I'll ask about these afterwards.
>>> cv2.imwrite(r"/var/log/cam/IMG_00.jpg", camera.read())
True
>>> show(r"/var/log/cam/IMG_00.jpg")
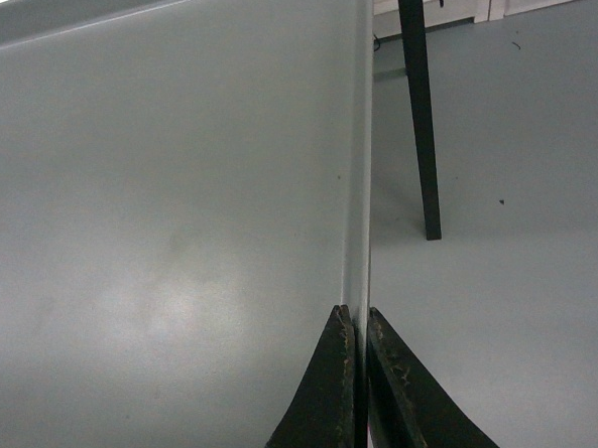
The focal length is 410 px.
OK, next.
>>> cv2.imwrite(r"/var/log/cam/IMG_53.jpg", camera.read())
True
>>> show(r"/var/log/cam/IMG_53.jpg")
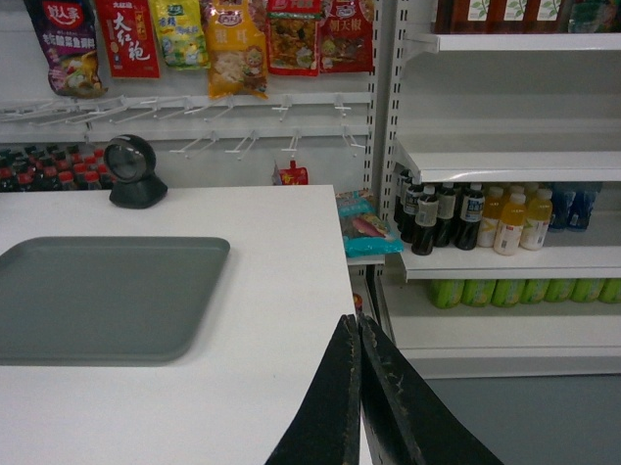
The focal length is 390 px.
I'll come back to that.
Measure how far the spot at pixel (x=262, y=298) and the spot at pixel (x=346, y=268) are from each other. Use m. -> Measured in 3D, the distance from the spot at pixel (x=262, y=298) to the spot at pixel (x=346, y=268) is 0.134 m.
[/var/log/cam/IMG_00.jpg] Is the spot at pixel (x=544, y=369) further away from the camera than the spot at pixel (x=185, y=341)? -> Yes
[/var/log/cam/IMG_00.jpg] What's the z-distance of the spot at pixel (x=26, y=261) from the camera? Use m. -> Measured from the camera, the spot at pixel (x=26, y=261) is 0.152 m away.
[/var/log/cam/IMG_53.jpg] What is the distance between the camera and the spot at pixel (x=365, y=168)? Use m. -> The spot at pixel (x=365, y=168) appears at a camera distance of 1.299 m.
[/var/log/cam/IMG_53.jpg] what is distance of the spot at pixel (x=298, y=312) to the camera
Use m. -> Relative to the camera, the spot at pixel (x=298, y=312) sits at a depth of 0.493 m.
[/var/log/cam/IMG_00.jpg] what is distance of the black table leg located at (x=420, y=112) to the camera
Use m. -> The black table leg located at (x=420, y=112) has a depth from the camera of 0.686 m.
